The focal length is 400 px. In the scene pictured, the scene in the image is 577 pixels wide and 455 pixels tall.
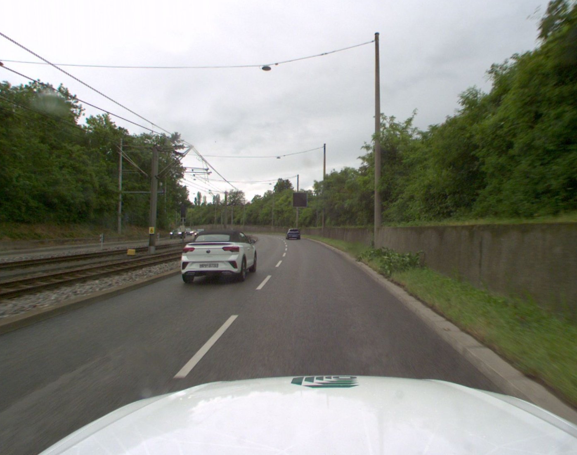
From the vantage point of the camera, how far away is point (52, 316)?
7.56 m

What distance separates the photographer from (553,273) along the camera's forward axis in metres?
5.49

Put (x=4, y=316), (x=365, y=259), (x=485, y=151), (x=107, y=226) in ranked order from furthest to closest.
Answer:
(x=107, y=226) > (x=365, y=259) > (x=485, y=151) > (x=4, y=316)

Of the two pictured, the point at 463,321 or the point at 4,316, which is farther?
the point at 4,316

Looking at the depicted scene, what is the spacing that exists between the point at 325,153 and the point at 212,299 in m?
43.4

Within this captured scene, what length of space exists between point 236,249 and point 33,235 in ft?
96.5

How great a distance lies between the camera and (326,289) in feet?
32.1

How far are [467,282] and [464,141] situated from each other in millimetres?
4372

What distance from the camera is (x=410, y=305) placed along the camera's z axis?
24.0ft

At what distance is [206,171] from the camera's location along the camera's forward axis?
83.1ft

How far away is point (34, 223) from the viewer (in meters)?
35.9

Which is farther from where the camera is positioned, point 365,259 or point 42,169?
point 42,169

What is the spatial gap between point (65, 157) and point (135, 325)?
137 ft

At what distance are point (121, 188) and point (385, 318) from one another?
169 feet

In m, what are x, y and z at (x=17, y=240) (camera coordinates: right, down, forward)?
(-20.06, 0.95, 31.66)

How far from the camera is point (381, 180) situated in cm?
2033

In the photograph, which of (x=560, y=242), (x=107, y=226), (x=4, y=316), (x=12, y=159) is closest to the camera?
(x=560, y=242)

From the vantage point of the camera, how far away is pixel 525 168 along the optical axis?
24.6ft

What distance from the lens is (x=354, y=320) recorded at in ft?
21.8

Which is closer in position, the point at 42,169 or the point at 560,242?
the point at 560,242

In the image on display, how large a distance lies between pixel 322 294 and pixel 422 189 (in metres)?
7.89

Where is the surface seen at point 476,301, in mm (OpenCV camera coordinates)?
(3028, 1180, 6189)

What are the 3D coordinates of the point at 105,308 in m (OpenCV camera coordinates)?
(-3.55, 1.59, 8.23)
